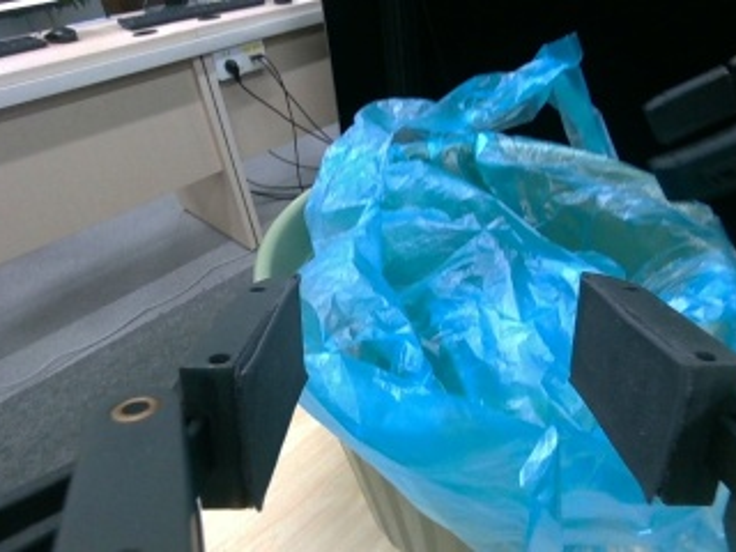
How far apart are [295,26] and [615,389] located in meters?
1.693

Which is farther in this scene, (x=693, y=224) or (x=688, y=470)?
(x=693, y=224)

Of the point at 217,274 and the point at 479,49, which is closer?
the point at 479,49

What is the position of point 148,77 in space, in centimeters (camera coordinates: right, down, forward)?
(-59.9, -54.6, 140.8)

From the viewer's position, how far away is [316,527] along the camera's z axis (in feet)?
1.103

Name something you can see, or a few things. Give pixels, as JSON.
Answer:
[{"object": "bag", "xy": [468, 286]}]

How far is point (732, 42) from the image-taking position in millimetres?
911

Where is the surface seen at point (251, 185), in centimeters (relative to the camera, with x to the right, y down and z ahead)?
(-50.9, -40.3, 225.1)

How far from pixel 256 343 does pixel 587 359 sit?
6.2 centimetres

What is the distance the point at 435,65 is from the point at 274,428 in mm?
1506

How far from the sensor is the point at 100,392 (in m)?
1.371

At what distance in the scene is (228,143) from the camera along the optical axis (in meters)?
1.617

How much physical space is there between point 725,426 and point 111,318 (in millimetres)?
1776

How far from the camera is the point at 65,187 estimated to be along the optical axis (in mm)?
1383

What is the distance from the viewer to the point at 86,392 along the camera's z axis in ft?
4.517

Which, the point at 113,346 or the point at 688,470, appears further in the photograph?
the point at 113,346

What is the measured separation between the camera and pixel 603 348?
89mm

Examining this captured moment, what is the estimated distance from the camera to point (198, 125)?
1.558 m
